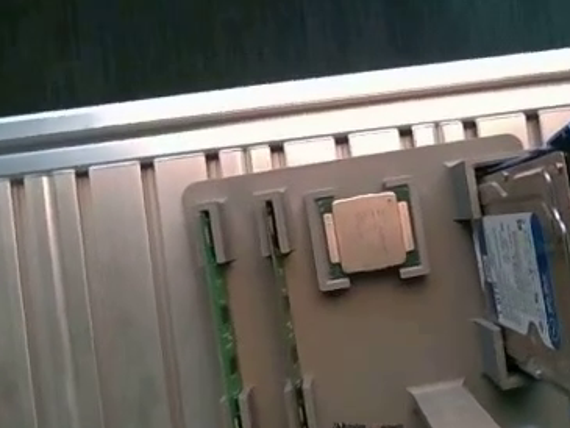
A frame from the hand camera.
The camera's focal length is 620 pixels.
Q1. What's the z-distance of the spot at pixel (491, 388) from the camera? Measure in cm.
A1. 35.9 cm

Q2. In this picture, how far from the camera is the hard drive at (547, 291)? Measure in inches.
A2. 9.8 in

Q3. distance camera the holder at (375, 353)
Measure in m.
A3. 0.363 m

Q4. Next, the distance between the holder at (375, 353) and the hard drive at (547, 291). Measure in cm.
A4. 13.7 cm

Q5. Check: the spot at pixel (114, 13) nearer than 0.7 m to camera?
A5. no

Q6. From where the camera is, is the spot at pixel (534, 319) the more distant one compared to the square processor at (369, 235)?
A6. no

